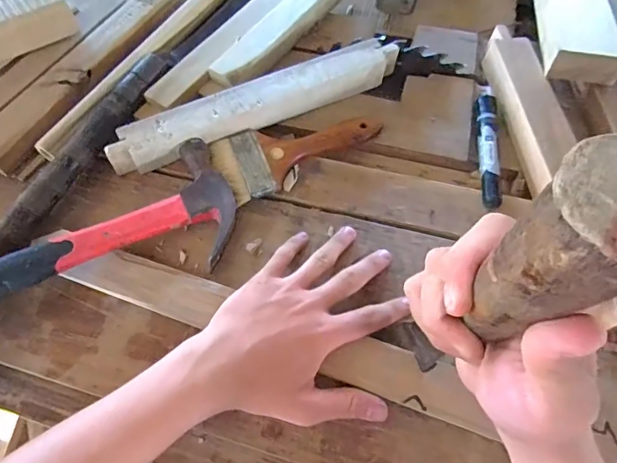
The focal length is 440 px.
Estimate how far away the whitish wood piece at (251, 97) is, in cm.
45.4
